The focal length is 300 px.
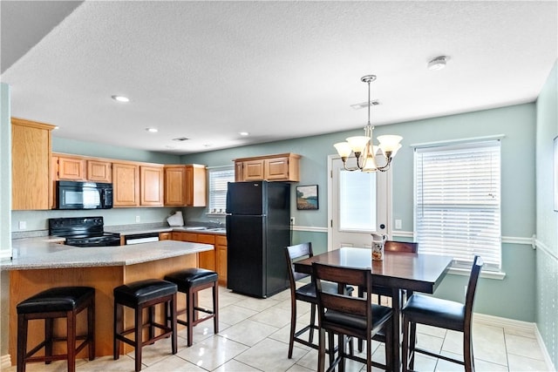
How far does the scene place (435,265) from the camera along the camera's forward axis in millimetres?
2383

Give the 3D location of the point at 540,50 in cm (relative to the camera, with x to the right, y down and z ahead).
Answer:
(182, -95, 206)

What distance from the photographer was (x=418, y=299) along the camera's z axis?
2346mm

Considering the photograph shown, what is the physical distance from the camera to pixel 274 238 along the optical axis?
14.6 feet

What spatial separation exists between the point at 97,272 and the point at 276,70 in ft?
7.87

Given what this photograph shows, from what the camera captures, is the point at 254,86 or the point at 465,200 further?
the point at 465,200

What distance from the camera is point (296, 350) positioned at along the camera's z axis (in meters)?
2.75

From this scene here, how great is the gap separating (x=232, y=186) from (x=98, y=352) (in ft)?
8.55

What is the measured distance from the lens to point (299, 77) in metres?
2.51

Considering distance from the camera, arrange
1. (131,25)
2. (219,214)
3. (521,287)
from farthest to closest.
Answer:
(219,214)
(521,287)
(131,25)

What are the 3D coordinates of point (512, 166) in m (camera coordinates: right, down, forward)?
(2.55, -0.21, 3.24)

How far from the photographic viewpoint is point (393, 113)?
3.56 metres

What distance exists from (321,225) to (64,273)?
3243 millimetres

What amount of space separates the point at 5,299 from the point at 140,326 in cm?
121

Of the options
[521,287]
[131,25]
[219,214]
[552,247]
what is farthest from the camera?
[219,214]

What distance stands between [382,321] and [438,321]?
405mm

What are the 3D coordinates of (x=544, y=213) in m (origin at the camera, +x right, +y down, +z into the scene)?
(2.39, 0.24, 2.66)

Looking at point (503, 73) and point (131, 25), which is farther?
point (503, 73)

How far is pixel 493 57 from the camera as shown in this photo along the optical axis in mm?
2160

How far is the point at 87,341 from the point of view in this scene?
2520 millimetres

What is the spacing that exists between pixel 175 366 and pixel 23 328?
45.4 inches

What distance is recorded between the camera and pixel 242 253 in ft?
14.5

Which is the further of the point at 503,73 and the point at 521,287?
the point at 521,287
